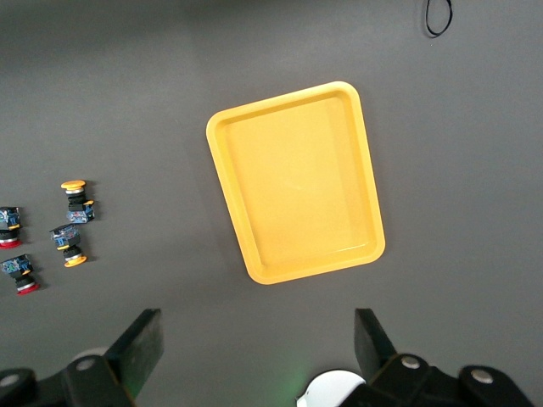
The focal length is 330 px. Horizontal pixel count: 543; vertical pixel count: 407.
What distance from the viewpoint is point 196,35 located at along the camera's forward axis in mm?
553

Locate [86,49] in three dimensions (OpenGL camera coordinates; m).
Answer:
(-0.325, 0.270, -0.564)

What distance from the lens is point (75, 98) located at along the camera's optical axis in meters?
0.588

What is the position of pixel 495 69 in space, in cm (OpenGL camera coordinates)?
(37.5, 22.9, -55.1)

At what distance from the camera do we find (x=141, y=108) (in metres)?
0.589

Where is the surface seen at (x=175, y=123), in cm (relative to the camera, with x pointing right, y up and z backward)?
(-17.9, 14.8, -59.4)

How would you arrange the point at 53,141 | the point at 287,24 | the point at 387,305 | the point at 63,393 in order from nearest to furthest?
the point at 63,393 → the point at 287,24 → the point at 53,141 → the point at 387,305

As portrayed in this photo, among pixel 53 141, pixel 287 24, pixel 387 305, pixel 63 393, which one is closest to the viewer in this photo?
pixel 63 393

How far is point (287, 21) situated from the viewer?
542mm

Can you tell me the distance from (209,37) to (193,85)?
8.3 centimetres

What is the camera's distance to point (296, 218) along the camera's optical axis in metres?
0.633

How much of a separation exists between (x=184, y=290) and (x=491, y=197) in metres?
0.629

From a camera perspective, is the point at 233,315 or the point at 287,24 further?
the point at 233,315

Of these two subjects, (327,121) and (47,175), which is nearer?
(327,121)

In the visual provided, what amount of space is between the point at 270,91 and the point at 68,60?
0.359 metres

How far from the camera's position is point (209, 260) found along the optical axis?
664 millimetres

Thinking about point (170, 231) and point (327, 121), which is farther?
point (170, 231)

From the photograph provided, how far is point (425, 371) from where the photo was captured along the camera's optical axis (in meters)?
0.099

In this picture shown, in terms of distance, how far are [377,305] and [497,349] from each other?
283 mm

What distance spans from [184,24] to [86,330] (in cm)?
66.1

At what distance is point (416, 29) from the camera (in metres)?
0.538

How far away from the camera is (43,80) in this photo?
0.581 metres
